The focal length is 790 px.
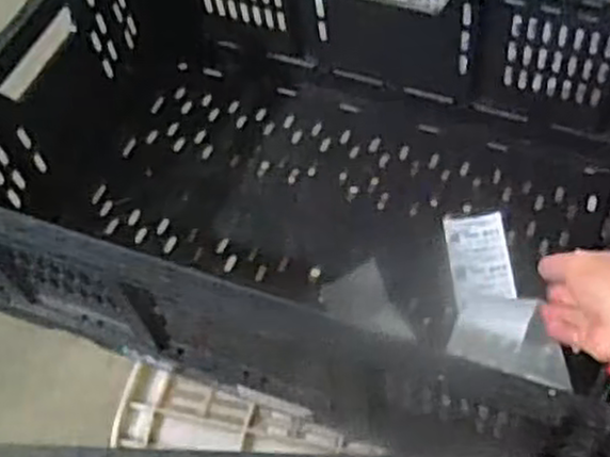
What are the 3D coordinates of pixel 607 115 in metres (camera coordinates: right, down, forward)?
(0.303, -0.113, 0.773)

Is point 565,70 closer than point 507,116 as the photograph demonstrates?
Yes

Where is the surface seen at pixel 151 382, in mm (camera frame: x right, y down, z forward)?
(-147, 150, 783)

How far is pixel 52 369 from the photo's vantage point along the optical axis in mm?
1348

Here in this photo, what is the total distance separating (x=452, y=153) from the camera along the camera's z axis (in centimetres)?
85.6

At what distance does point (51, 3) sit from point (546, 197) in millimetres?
527

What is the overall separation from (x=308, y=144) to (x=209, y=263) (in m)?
0.177

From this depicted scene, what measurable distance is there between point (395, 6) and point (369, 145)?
6.31 inches

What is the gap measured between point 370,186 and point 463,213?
104 millimetres

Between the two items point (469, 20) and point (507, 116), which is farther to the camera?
point (507, 116)

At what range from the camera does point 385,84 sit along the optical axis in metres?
0.885

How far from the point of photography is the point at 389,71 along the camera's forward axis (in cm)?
86.7

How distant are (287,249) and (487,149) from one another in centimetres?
24.7

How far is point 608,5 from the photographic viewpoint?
68.3cm

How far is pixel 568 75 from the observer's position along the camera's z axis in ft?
2.498

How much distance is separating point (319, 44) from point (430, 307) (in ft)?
1.039

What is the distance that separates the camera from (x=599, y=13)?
691 mm

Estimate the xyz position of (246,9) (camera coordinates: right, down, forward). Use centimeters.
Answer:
(-6.1, -23.9, 87.6)

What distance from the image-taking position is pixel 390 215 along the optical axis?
832 millimetres

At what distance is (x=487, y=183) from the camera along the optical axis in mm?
843
